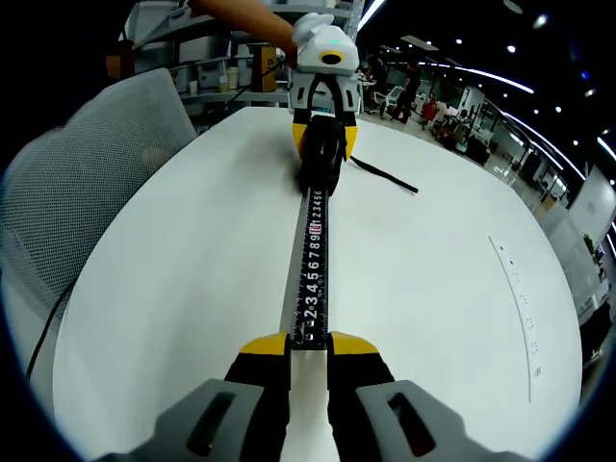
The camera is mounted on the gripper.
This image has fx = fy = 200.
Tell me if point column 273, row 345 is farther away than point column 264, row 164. no
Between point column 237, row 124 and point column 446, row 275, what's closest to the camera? point column 446, row 275
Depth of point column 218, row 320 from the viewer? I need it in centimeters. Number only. 13.1
